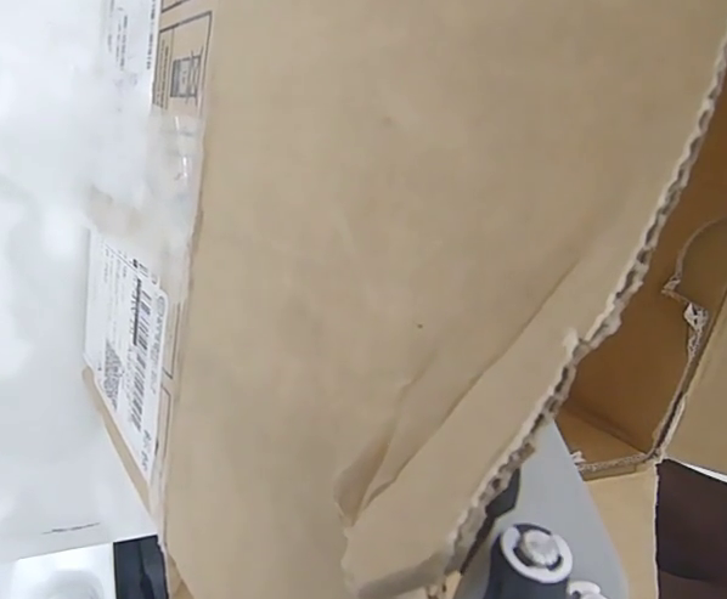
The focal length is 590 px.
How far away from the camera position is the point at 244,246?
137 millimetres

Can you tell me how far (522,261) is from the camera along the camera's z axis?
0.086 meters

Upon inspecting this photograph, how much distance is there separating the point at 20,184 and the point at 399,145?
251 mm

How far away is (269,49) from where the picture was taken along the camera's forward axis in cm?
13.0

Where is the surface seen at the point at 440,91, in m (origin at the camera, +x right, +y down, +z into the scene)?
(0.011, -0.031, 0.095)

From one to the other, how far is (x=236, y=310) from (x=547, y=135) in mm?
81

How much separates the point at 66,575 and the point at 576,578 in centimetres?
70.5

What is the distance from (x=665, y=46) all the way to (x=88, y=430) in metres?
0.337

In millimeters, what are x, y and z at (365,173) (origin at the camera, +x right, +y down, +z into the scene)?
(0, -22, 106)

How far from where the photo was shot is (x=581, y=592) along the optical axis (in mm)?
91

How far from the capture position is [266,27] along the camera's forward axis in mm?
131

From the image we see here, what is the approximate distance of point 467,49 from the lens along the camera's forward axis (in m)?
0.092

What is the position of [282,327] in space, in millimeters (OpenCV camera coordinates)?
(-17, 6, 124)

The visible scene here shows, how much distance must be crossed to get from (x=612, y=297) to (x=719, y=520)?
39.40 inches

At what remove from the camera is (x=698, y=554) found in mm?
895

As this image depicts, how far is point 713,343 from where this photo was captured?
1.121 ft

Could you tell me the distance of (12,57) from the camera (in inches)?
10.15
